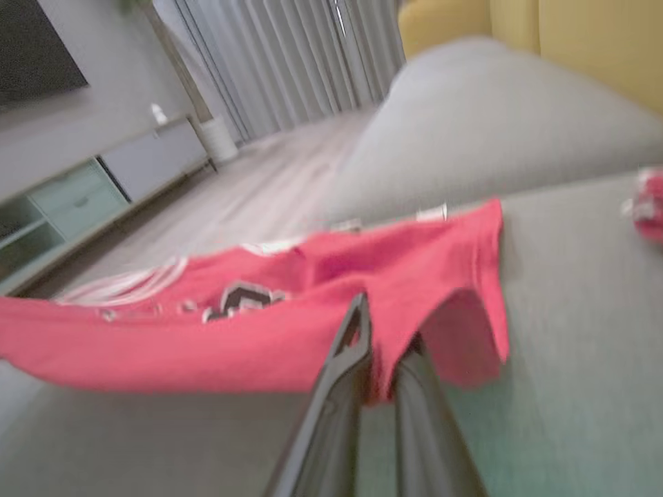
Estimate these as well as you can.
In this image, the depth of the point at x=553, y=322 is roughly 0.6 ft.
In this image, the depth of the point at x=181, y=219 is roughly 7.4 ft.
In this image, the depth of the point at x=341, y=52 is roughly 11.0 ft.
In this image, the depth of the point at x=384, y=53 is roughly 10.7 ft.
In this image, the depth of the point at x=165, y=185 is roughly 8.5 ft.
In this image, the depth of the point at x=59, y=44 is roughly 7.8 ft.
